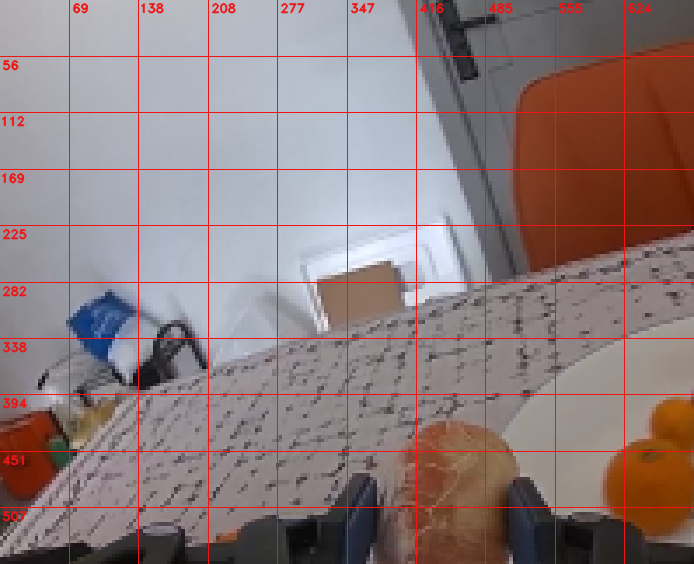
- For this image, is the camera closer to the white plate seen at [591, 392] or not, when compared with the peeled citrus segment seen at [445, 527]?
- no
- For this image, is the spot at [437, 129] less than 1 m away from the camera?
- no
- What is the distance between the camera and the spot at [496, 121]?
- 1.59 m
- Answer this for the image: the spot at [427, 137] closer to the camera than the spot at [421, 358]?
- no
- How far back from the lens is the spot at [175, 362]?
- 1.97 m
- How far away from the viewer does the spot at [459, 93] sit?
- 1.59 m
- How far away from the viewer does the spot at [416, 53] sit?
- 1.58 m
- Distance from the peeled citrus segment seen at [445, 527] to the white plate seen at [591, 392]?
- 0.18 m
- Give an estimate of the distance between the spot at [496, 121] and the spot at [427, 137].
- 0.20 m
